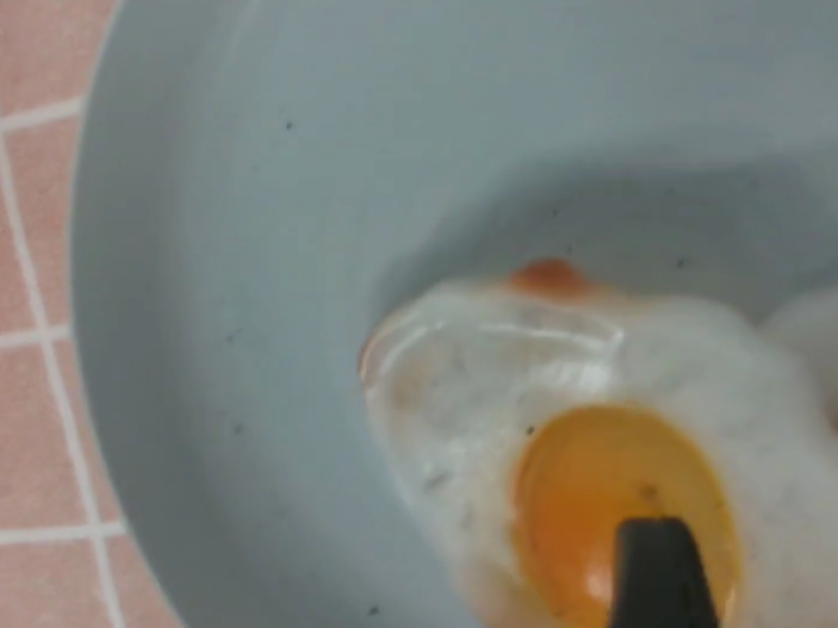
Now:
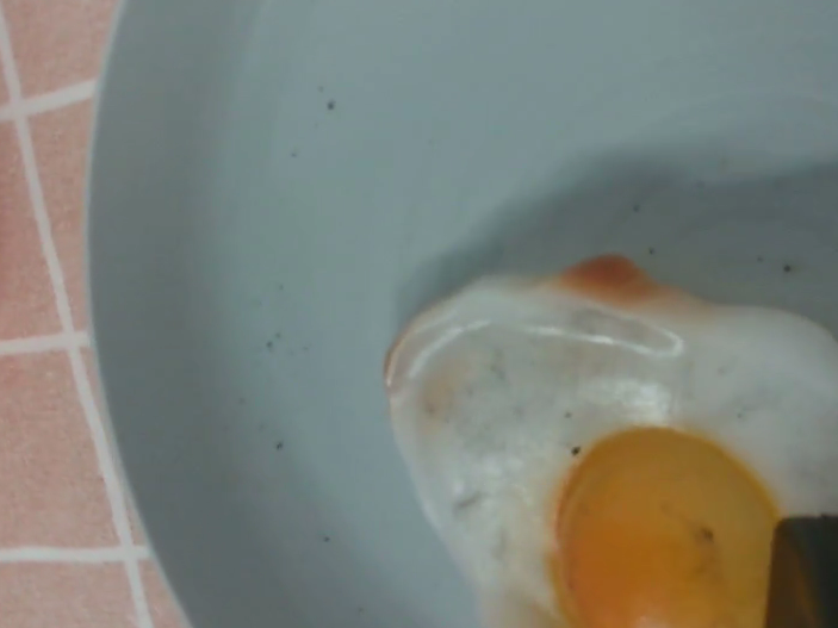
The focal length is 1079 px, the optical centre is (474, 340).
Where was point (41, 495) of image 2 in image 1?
[8, 482]
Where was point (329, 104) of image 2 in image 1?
[288, 122]
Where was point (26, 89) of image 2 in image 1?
[4, 109]
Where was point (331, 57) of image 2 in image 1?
[291, 81]
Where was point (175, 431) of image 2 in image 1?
[147, 414]
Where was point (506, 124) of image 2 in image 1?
[444, 140]
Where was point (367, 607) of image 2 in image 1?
[320, 571]
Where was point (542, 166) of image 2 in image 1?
[477, 176]
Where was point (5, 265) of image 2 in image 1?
out of view
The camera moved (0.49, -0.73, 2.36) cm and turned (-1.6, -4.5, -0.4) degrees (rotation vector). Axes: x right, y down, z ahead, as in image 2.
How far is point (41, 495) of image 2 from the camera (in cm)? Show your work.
Same point in image 1: (8, 482)
Lens distortion: small
Corrected for the turn = (8, 482) rotated by (1.6, 4.5, 0.4) degrees = (106, 445)
Shift in x = 106 - 41 = 65 px
Pixels from centre = 106 - 474 = -368 px
Depth = (focal length * move right - pixels from centre * move ahead) / shift = (1079 * 0.49 - (-368) * 2.36) / 65 = (528.71 - (-868.48)) / 65 = 1397.19 / 65 = 21.5 cm
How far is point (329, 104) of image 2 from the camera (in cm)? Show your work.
Same point in image 1: (288, 122)
Lens distortion: small
Corrected for the turn = (288, 122) rotated by (1.6, 4.5, 0.4) degrees = (375, 92)
Shift in x = 375 - 329 = 46 px
Pixels from centre = 375 - 474 = -99 px
Depth = (focal length * move right - pixels from centre * move ahead) / shift = (1079 * 0.49 - (-99) * 2.36) / 46 = (528.71 - (-233.64)) / 46 = 762.35 / 46 = 16.6 cm
